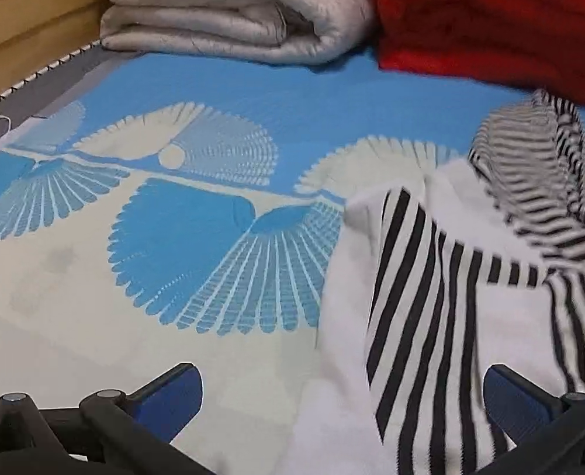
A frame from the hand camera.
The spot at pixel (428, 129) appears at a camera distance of 21 inches.
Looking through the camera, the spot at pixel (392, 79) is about 26 inches away.
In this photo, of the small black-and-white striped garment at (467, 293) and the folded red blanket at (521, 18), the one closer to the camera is the small black-and-white striped garment.
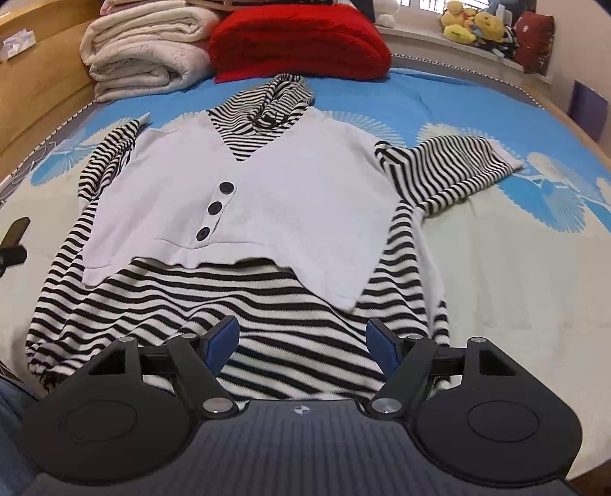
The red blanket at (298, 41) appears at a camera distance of 28 inches.
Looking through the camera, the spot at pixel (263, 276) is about 12 inches away.
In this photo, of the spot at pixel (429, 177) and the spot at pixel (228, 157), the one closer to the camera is the spot at pixel (429, 177).
